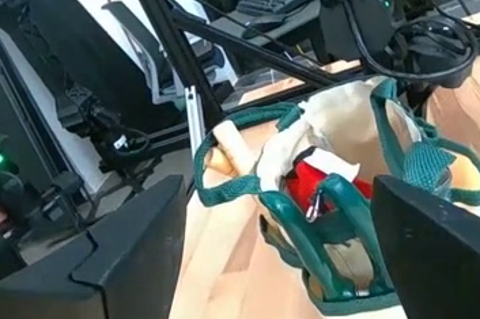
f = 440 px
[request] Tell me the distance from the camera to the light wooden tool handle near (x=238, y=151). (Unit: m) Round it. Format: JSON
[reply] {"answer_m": 0.32}
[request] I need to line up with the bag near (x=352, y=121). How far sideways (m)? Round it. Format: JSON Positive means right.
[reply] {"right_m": 0.08}
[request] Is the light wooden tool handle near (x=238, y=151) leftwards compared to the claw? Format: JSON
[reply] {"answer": true}
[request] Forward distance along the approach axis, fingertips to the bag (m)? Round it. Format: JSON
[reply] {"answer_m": 0.26}
